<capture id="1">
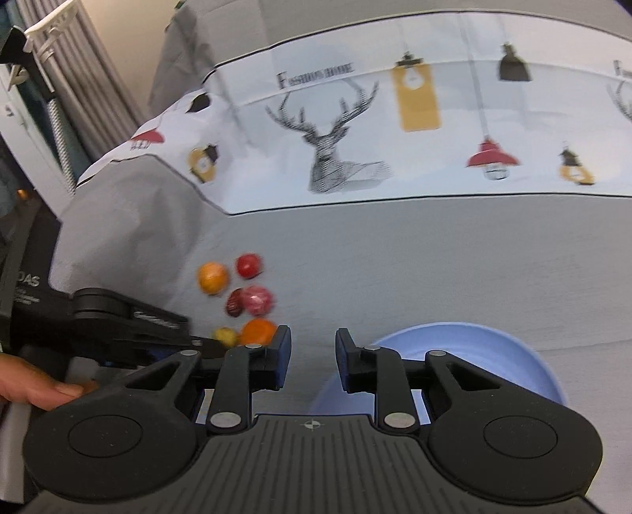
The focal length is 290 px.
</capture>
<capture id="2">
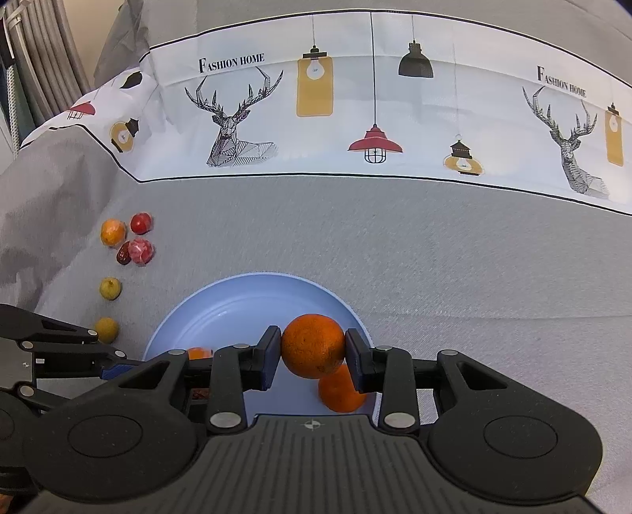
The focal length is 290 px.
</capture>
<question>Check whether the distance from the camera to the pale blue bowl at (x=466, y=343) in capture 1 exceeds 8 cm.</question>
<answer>yes</answer>
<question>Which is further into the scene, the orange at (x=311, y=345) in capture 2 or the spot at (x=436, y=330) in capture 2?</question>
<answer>spot at (x=436, y=330) in capture 2</answer>
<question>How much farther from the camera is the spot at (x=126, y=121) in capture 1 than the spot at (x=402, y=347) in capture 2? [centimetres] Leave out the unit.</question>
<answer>48.6</answer>
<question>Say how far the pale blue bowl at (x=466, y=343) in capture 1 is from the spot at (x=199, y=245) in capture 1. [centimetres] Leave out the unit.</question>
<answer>37.3</answer>
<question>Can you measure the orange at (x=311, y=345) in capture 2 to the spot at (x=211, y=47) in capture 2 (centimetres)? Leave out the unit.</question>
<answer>54.9</answer>
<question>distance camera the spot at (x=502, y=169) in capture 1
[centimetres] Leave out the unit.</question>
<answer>32.7</answer>
